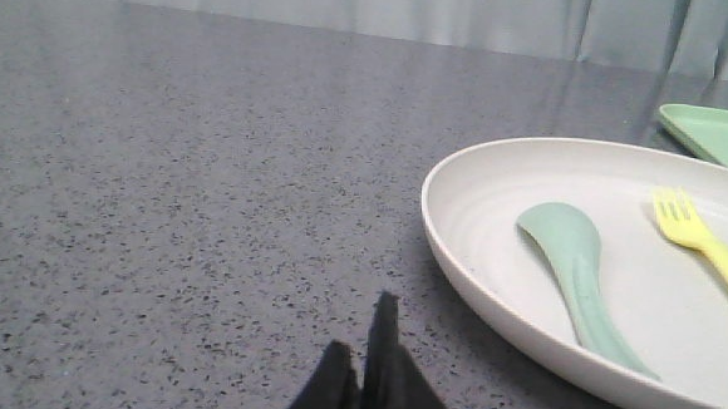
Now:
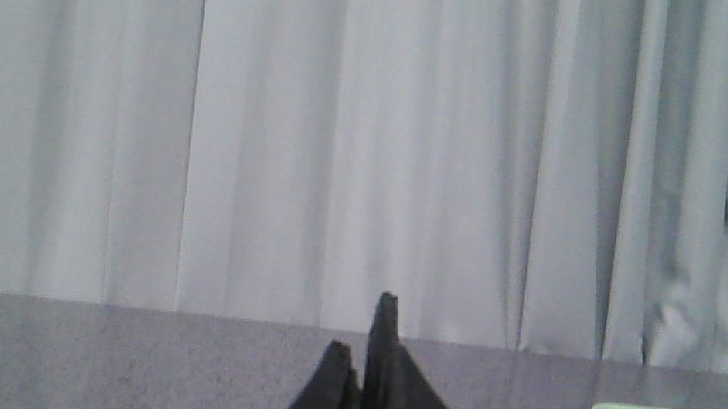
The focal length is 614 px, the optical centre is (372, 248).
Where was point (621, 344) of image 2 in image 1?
[693, 57]
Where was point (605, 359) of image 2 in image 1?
[672, 72]
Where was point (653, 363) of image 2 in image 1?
[726, 76]
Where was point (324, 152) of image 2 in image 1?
out of view
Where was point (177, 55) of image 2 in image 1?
out of view
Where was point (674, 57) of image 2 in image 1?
out of view
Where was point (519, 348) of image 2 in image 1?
[577, 58]
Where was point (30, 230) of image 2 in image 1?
out of view
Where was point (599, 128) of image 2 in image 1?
out of view
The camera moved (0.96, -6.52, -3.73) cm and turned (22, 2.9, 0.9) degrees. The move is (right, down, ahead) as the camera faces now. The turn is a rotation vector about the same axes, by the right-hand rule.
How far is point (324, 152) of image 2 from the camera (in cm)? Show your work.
In image 1: out of view, so can't triangulate
Depth ≈ 76.8 cm
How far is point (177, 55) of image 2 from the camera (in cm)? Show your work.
In image 1: out of view, so can't triangulate
Depth ≈ 74.6 cm
